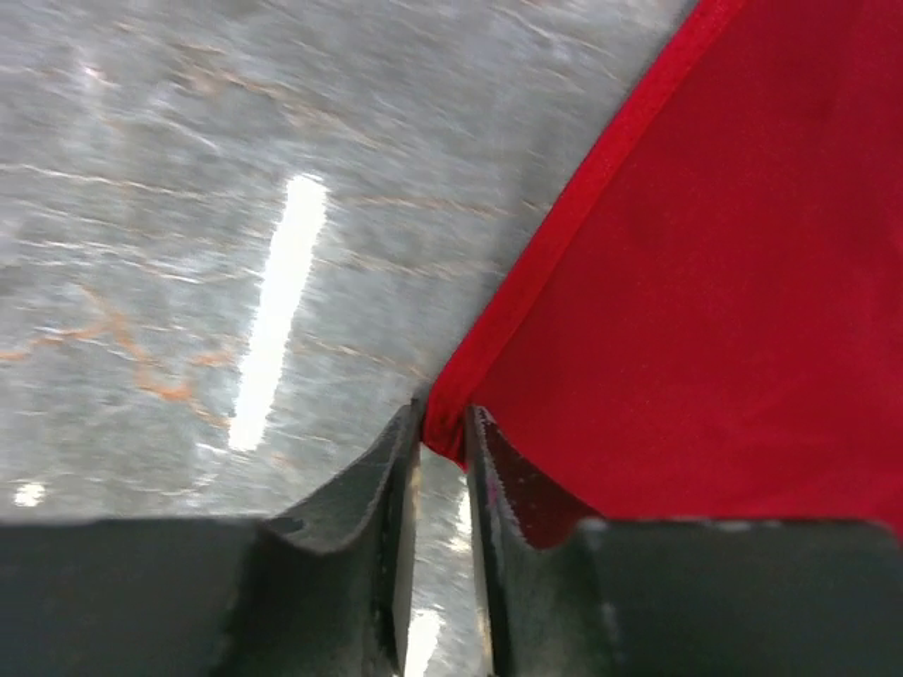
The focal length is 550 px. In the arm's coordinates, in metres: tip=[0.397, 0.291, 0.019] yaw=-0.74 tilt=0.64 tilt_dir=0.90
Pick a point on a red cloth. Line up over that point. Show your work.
Red cloth: at (687, 346)
Spot straight below the gripper: (442, 414)
Offset right in the image ≈ 0.065 m
Offset up in the image ≈ 0.020 m
Image right, in the arm's axes = (cos(yaw), sin(yaw)) = (cos(-0.74), sin(-0.74)) = (0.738, -0.674)
Image up, in the arm's axes = (-sin(yaw), cos(yaw)) = (0.674, 0.738)
Move = offset right × image right + offset up × image up = 0.065 × (0.738, -0.674) + 0.020 × (0.674, 0.738) = (0.061, -0.029) m
Goal = tip + move = (0.397, 0.291) + (0.061, -0.029) = (0.458, 0.262) m
Length of the move = √(0.061² + (-0.029)²) = 0.068 m
Lined up to begin with (within 0.02 m)? 0.068 ≥ 0.02, so no
